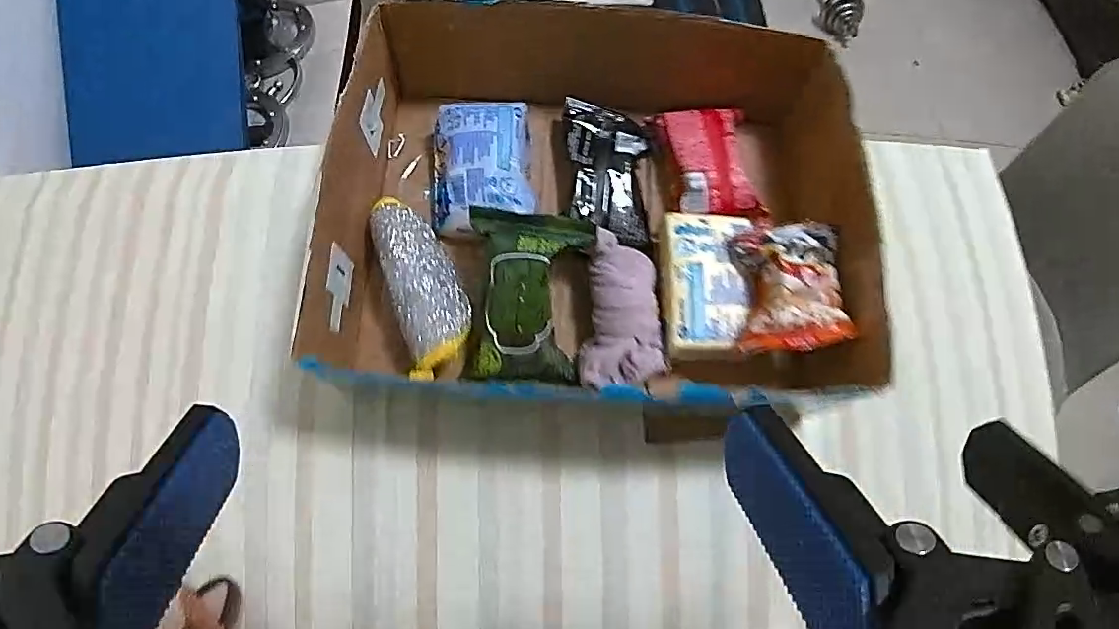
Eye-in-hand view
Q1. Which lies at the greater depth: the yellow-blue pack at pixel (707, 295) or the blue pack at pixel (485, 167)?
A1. blue pack

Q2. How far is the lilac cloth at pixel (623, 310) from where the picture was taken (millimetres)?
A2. 368

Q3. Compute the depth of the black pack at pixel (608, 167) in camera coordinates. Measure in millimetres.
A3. 429

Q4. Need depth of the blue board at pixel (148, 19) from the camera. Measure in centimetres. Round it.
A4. 75

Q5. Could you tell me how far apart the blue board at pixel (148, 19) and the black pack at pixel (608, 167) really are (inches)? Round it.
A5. 28

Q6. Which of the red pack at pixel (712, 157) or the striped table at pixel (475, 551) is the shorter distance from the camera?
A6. striped table

